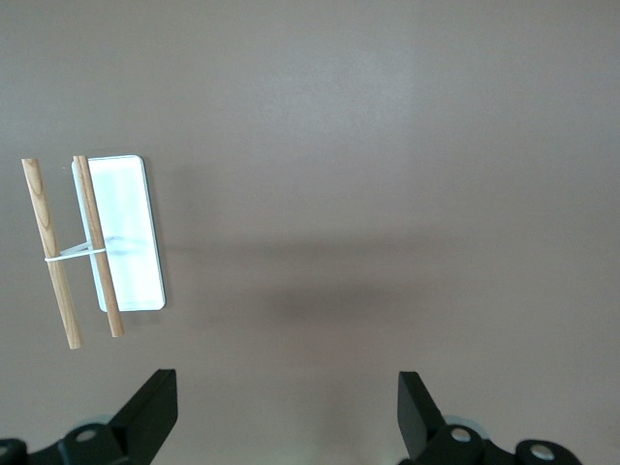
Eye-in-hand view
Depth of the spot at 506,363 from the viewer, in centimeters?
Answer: 59.4 centimeters
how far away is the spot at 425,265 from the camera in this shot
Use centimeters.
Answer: 56.4 centimeters
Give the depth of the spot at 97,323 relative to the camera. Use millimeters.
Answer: 615 millimeters
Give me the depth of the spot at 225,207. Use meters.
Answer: 0.559 meters
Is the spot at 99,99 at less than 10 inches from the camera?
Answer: No
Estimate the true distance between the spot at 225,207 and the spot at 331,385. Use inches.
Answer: 13.2 inches
